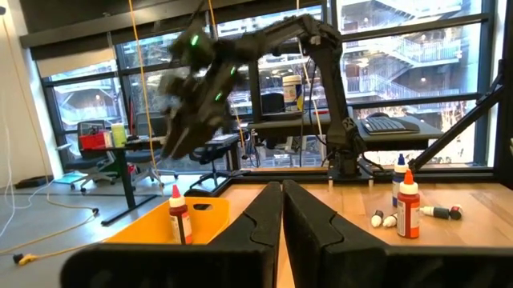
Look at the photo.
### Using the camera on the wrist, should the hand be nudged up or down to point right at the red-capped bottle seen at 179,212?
Down.

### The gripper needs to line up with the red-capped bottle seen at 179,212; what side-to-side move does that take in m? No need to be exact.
0.16 m to the left.

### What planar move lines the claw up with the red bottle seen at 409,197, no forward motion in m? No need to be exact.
0.24 m to the right, 0.17 m down.

